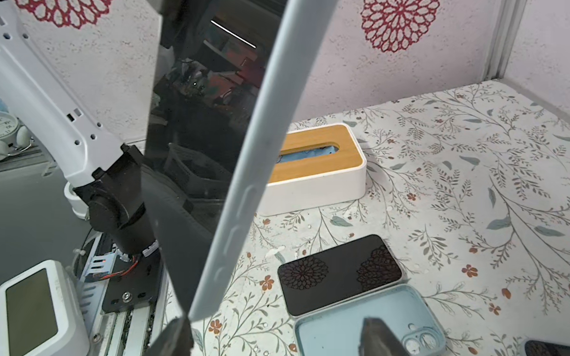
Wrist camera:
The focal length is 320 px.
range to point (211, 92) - 0.090 metres.
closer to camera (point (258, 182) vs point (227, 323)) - Point (258, 182).
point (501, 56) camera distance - 0.736 metres.
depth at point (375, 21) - 0.675 metres.
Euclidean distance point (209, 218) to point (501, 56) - 0.873 metres.
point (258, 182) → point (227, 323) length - 0.360 metres.
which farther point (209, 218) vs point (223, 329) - Point (223, 329).
